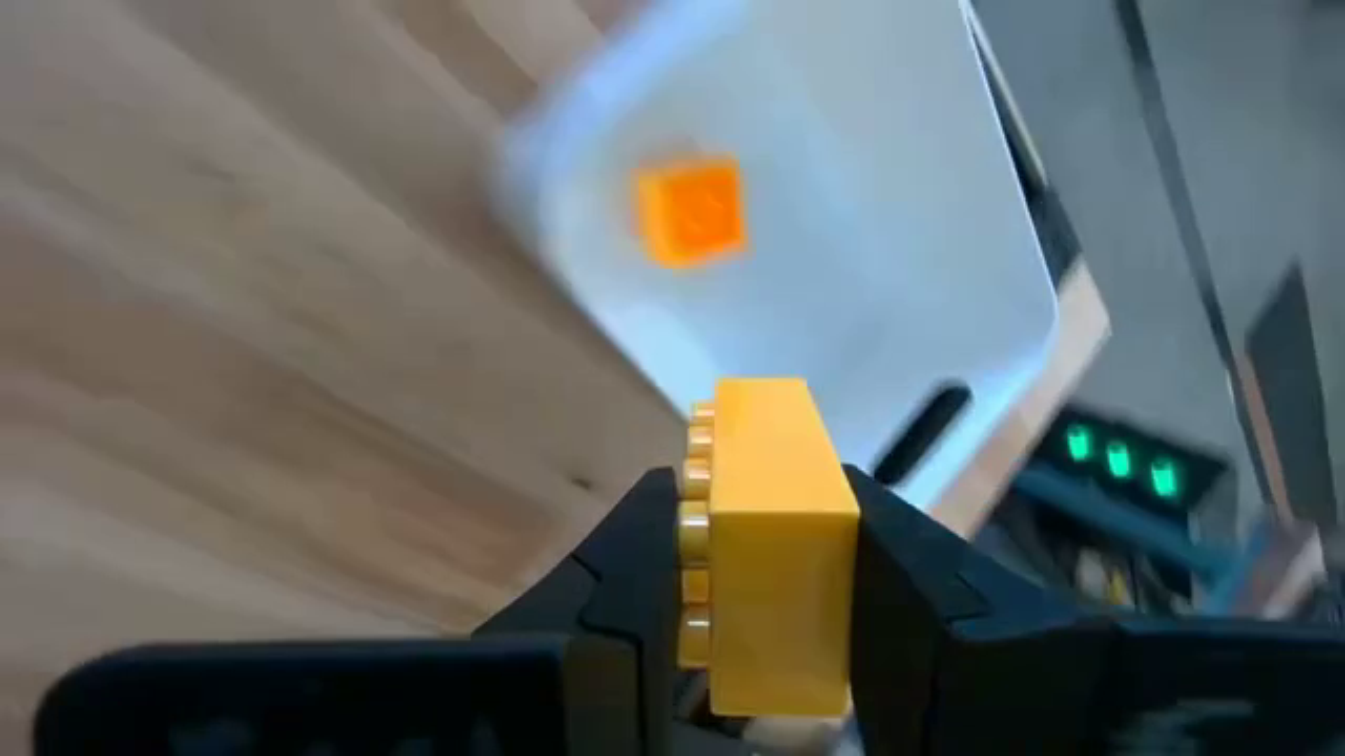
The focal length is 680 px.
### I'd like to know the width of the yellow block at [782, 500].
2 cm

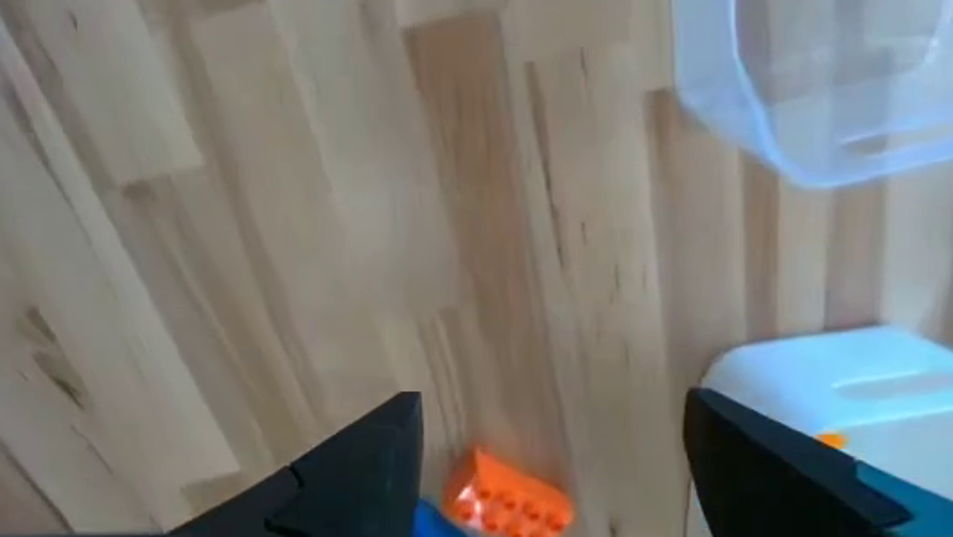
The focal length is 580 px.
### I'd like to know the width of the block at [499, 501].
4 cm

